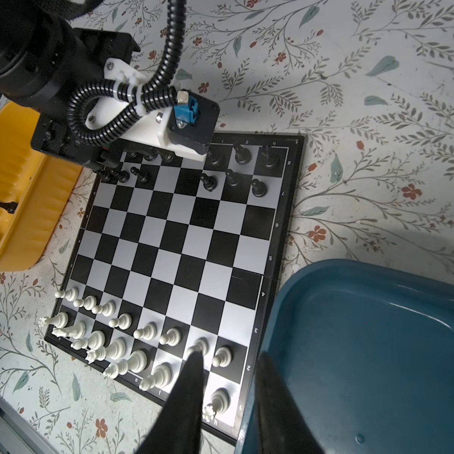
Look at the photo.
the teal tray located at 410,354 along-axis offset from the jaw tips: 7.5 cm.
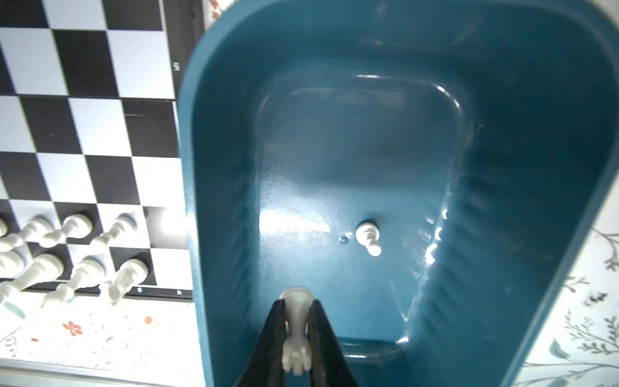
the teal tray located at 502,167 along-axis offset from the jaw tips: 4.7 cm.
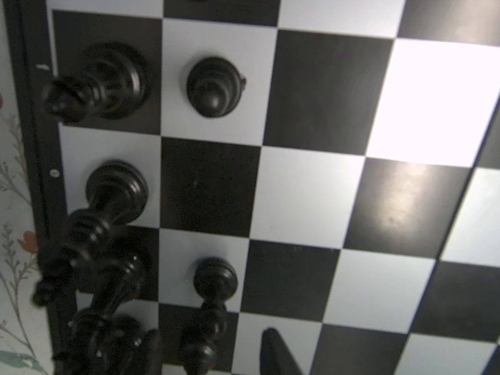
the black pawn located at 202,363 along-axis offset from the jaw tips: 1.6 cm.
